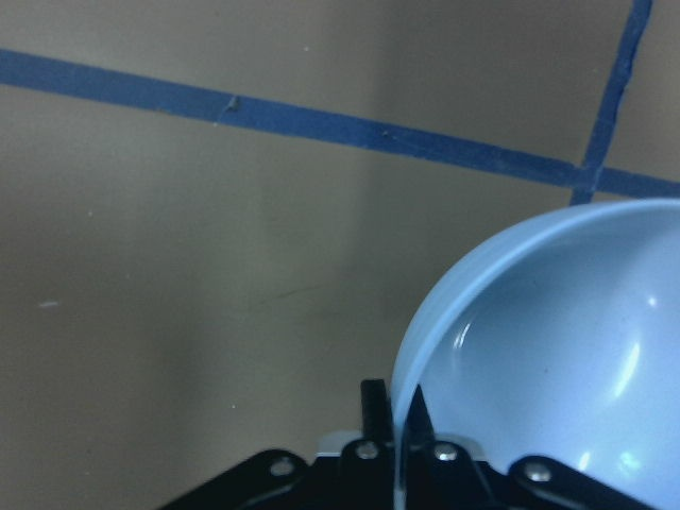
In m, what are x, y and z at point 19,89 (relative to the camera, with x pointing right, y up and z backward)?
(-0.097, 0.050, -0.147)

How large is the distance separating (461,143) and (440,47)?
3.5 centimetres

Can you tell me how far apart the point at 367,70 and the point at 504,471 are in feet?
0.516

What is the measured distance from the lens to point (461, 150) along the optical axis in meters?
0.183

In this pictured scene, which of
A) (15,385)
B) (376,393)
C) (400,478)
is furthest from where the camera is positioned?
(15,385)

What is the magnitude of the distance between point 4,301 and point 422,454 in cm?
14.4

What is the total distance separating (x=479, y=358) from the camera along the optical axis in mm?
191

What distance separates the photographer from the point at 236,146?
0.166 meters

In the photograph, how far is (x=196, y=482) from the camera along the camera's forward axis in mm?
201

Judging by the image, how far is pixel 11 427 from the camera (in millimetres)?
177

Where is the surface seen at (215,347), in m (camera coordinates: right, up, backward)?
(-0.048, -0.034, -0.185)

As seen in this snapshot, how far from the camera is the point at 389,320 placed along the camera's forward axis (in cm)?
19.8

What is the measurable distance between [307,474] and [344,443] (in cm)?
1.8

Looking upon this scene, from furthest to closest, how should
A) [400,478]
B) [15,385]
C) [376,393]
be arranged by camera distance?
1. [15,385]
2. [376,393]
3. [400,478]

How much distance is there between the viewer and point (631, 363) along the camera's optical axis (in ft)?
0.612

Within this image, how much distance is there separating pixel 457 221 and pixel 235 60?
0.325ft

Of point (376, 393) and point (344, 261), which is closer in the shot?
point (376, 393)

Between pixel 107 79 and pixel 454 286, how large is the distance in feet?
0.425

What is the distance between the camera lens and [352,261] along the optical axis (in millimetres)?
187

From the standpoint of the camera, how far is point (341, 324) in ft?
0.637

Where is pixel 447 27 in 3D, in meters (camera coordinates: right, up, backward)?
(0.036, 0.079, -0.169)

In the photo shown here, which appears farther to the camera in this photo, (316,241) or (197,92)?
(316,241)

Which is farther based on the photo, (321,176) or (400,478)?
(321,176)
